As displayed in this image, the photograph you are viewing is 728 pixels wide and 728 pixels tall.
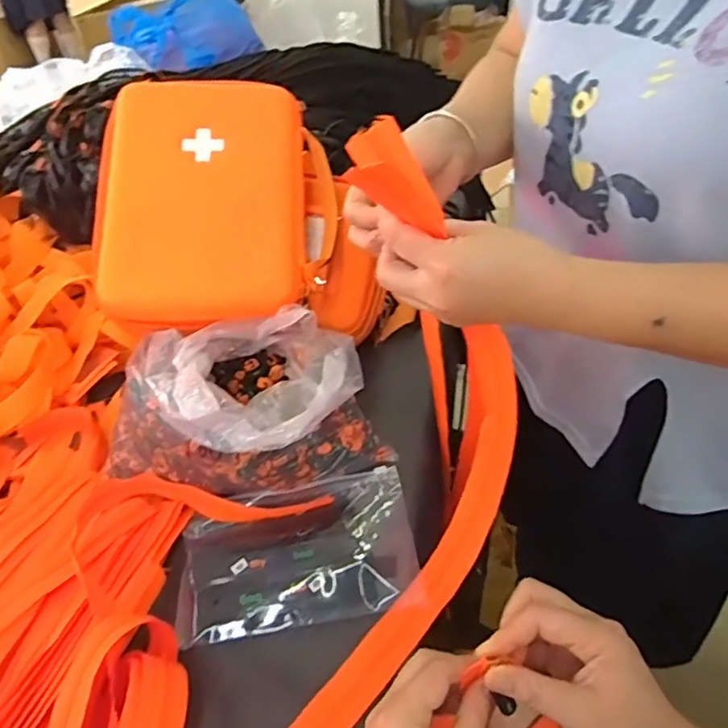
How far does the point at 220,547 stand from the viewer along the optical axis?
1.714ft

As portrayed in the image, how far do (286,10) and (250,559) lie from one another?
261.5 centimetres

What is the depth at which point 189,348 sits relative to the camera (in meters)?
0.490

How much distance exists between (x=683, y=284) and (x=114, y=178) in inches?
19.59

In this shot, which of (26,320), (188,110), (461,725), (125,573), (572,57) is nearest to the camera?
(461,725)

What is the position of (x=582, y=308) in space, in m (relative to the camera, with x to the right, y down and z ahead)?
(0.128, -0.033, 0.346)

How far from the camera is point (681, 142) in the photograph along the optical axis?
35.8 cm

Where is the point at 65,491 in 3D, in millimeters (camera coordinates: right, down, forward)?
(-290, 124, 575)

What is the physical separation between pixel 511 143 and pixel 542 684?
1.379 feet

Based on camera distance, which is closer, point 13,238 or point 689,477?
point 689,477

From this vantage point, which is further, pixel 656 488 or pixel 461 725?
pixel 656 488

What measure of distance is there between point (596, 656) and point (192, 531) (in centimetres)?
34.8

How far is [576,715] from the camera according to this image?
0.325m

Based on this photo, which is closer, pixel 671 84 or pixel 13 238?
pixel 671 84

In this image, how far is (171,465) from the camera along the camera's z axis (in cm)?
50.5

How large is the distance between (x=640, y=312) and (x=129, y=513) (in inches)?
17.42

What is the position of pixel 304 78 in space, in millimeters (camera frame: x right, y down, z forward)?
(-106, -503, 1040)

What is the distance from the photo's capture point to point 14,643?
1.491 ft

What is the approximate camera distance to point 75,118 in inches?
29.42

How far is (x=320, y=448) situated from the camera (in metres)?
0.521

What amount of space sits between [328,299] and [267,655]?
1.103ft

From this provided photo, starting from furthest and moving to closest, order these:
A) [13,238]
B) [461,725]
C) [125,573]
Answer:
[13,238] > [125,573] > [461,725]

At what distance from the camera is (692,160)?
35.6 cm
